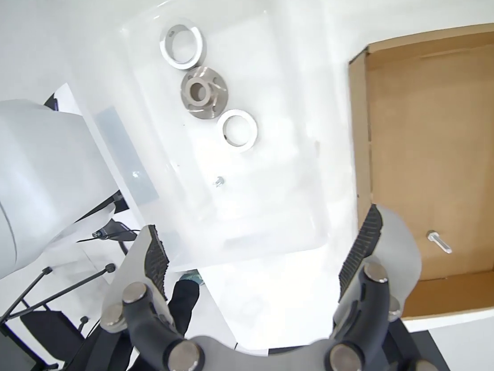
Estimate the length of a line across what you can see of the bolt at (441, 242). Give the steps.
Real span ≈ 3.7 cm
Opposite edges: (427, 232), (451, 250)
Span in the image = √((451 − 427)² + (250 − 232)²) = 30 px
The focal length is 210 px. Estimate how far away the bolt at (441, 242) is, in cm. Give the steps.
Depth = focal length × real span ÷ span in the image = 210 × 3.7 ÷ 30 = 25.9 cm
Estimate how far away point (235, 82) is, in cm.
24.8
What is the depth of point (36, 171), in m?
0.257
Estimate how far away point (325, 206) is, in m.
0.298
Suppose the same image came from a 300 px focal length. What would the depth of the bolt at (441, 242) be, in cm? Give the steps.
Depth = focal length × real span ÷ span in the image = 300 × 3.7 ÷ 30 = 37.0 cm
